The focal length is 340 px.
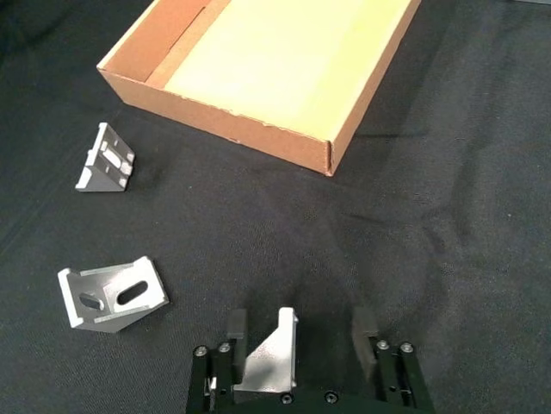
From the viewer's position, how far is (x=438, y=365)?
18.3cm

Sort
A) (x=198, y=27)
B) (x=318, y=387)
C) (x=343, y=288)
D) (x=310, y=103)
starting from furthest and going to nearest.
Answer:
(x=198, y=27) → (x=310, y=103) → (x=343, y=288) → (x=318, y=387)

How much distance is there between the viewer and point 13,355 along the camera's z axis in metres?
0.22

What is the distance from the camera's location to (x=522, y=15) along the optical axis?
28.2 centimetres

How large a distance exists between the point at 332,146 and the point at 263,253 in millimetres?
82

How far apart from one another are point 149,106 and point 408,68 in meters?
0.22

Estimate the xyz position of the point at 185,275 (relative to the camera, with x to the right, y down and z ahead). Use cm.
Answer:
(-5.9, 4.5, 22.4)

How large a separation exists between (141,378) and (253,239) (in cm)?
10.7

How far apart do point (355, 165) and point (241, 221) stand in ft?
0.29

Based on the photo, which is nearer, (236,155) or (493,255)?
(493,255)

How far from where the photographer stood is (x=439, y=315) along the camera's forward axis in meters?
0.19

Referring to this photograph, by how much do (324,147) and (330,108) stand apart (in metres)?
0.07

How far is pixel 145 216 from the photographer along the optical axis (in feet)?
0.81

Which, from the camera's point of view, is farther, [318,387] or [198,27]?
[198,27]

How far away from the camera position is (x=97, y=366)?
0.21m

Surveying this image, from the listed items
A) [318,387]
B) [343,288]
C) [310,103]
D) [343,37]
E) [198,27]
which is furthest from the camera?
[198,27]

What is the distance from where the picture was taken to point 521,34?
10.80 inches

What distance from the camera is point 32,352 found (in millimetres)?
216

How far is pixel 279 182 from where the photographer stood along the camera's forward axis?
244mm

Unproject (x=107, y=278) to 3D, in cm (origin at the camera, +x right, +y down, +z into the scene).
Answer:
(-10.7, 4.5, 21.5)

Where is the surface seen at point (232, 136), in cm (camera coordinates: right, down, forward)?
(-3.3, -5.4, 25.8)

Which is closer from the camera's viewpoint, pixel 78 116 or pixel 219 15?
pixel 78 116

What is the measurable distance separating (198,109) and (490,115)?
0.700 feet
